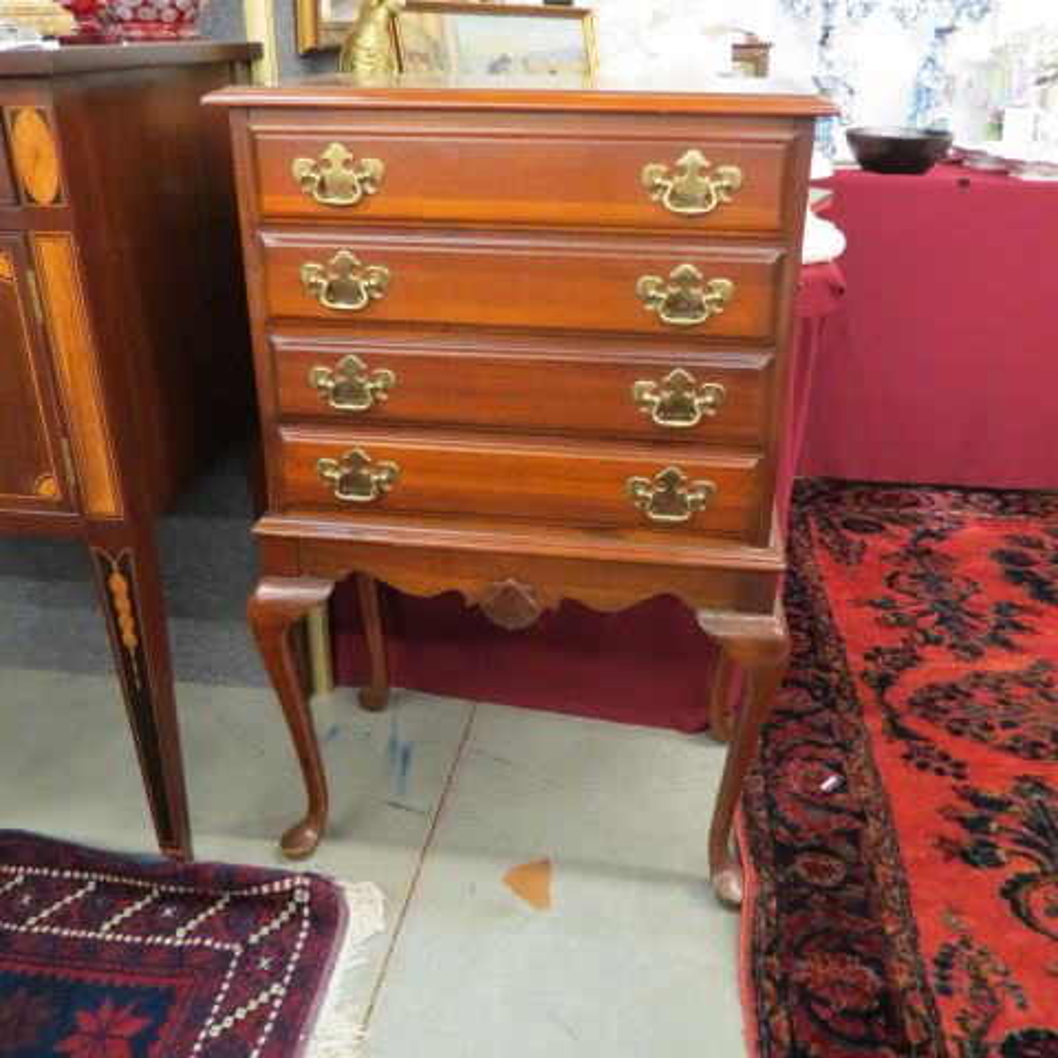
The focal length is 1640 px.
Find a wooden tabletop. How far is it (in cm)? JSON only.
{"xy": [538, 95], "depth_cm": 151.6}
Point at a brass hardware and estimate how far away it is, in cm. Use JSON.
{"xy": [691, 184], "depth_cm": 152.4}
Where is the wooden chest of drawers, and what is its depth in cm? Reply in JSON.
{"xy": [521, 358], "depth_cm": 161.8}
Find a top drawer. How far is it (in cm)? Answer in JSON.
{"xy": [527, 173], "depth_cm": 154.4}
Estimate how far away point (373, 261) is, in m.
1.600
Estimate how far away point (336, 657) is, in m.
2.344
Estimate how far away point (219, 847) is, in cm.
199.9
